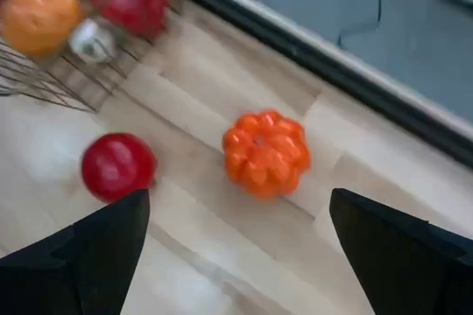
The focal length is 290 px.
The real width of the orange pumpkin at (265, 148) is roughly 0.070 meters.
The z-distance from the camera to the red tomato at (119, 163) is 0.251 meters.
